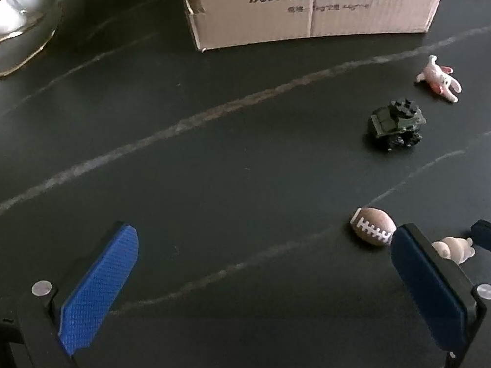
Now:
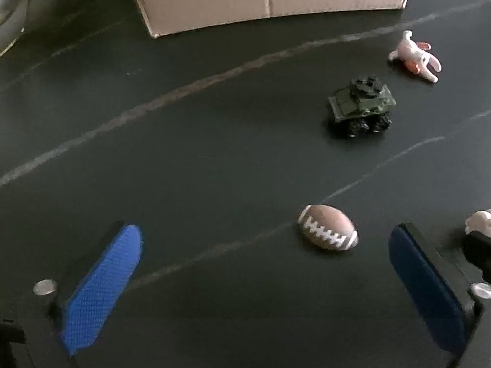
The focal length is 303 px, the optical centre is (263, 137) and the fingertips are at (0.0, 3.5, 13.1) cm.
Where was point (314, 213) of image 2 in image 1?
[365, 214]
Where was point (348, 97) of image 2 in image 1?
[389, 116]
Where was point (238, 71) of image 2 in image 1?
[286, 88]
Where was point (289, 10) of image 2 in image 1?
[328, 31]
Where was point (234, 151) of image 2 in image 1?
[287, 162]
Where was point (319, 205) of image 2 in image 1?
[367, 208]
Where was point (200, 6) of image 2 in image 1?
[248, 24]
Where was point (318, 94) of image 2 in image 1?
[358, 112]
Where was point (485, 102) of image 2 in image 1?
out of view
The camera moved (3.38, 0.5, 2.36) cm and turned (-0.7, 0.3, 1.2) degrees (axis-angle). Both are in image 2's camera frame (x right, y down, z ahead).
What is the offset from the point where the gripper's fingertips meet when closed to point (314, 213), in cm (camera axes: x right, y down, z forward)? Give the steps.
Same point in image 1: (365, 214)
Lens distortion: too large to triangulate
Depth ≈ 13.9 cm
Right of the camera = (x - centre x) * depth / focal length = (314 - 263) * 13.9 / 303 = 2.3 cm
Down from the camera = (y - centre y) * depth / focal length = (213 - 137) * 13.9 / 303 = 3.5 cm
Offset = (right, down, depth) - fingertips = (2.3, 3.5, 13.9) - (0.0, 3.5, 13.1) = (2.3, 0.0, 0.8) cm
If I closed now, would that point be between the fingertips? maybe
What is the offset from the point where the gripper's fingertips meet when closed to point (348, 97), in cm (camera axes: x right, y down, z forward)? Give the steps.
Same point in image 1: (389, 116)
Lens distortion: too large to triangulate
Depth ≈ 16.9 cm
Right of the camera ≈ 5.0 cm
Down from the camera ≈ -2.3 cm
Offset = (right, down, depth) - fingertips = (5.0, -2.3, 16.9) - (0.0, 3.5, 13.1) = (5.0, -5.8, 3.8) cm
If I closed now, would that point be between the fingertips? no
